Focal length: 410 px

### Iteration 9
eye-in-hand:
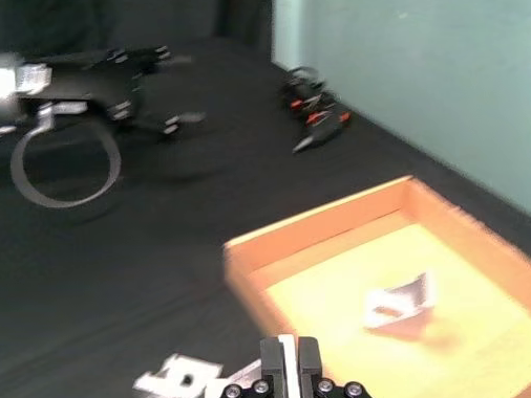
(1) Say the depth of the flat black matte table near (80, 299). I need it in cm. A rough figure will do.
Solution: 32 cm
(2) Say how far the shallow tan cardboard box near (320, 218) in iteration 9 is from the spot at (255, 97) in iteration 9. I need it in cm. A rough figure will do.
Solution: 32 cm
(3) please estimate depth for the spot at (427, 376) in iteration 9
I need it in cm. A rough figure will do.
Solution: 28 cm

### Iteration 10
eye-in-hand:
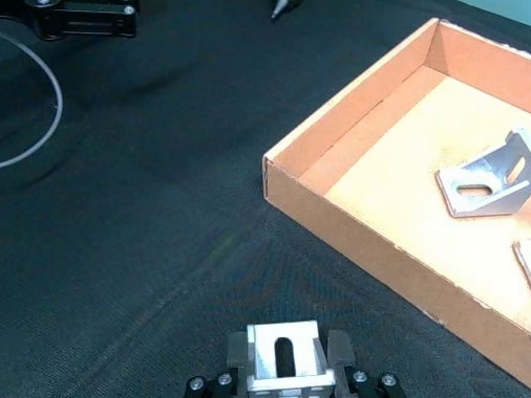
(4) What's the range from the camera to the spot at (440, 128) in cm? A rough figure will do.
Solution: 30 cm
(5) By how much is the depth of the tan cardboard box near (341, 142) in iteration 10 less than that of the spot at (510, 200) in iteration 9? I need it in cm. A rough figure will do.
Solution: 46 cm
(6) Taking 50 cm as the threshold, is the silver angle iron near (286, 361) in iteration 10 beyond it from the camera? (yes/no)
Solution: no
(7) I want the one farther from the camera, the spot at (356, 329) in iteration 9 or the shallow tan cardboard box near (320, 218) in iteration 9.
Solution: the shallow tan cardboard box near (320, 218) in iteration 9
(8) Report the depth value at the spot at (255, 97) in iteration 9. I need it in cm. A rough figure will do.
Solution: 62 cm
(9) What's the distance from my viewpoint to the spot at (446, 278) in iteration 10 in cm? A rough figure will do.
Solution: 19 cm
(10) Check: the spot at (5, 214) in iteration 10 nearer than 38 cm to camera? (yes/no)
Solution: yes
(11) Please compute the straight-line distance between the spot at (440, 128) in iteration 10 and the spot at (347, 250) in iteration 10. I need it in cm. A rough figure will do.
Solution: 13 cm
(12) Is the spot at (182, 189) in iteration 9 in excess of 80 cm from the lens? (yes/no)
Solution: no
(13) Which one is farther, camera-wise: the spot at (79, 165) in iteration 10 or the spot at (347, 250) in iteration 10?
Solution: the spot at (79, 165) in iteration 10
